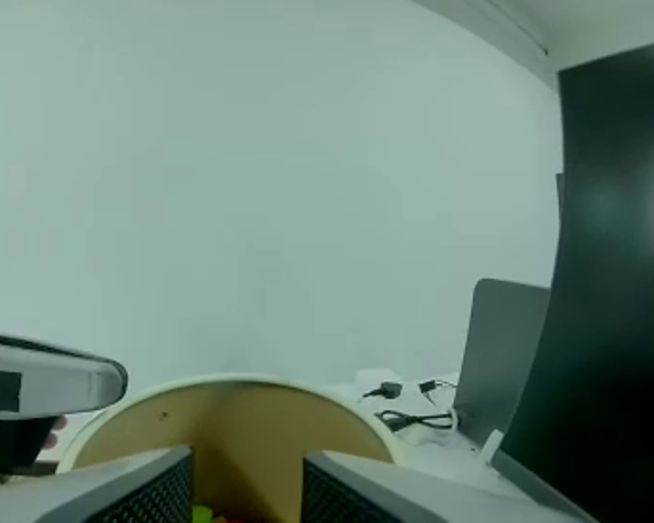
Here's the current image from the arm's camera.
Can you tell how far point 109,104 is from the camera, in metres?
~0.411 metres.

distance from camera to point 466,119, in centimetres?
~67.5 centimetres.

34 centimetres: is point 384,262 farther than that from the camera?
Yes.

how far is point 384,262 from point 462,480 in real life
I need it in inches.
~15.8 inches.

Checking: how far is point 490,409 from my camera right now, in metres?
~0.360 metres.

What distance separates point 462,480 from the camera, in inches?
~12.3 inches.

